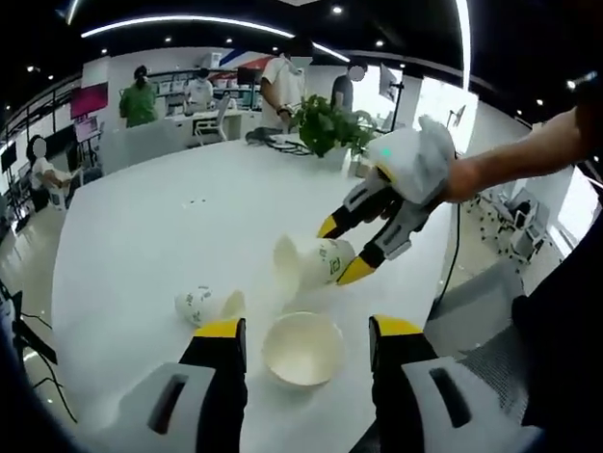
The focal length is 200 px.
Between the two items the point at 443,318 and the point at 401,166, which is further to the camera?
the point at 443,318

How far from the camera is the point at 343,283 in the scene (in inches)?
9.62

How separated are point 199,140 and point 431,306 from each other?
9.562 feet

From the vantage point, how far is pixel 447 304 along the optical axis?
317mm

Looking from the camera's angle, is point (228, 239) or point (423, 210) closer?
point (423, 210)

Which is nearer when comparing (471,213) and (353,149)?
(353,149)

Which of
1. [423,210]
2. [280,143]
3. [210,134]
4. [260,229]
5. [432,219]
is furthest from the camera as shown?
[210,134]

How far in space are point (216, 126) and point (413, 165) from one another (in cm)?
271.6

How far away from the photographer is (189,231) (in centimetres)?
41.5

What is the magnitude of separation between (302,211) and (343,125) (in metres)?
0.437

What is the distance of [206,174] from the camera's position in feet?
2.213

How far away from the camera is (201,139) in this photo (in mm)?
2337

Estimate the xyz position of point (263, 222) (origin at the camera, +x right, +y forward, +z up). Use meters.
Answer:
(-0.092, 0.486, 0.010)

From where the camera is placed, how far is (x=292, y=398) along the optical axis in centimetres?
18.9

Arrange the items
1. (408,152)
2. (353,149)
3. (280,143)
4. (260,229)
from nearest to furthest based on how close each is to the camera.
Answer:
(408,152)
(260,229)
(353,149)
(280,143)

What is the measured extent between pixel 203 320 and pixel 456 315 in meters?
0.432

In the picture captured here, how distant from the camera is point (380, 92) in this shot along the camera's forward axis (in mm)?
1610

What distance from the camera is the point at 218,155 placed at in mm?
858

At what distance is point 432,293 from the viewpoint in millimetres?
354

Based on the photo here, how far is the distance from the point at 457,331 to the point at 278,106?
166.9 cm

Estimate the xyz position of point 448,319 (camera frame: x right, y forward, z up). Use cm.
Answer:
(28.9, 29.2, -18.5)

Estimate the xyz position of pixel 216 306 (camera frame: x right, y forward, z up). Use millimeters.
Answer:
(-107, 225, -99)

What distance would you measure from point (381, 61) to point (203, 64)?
457.7cm
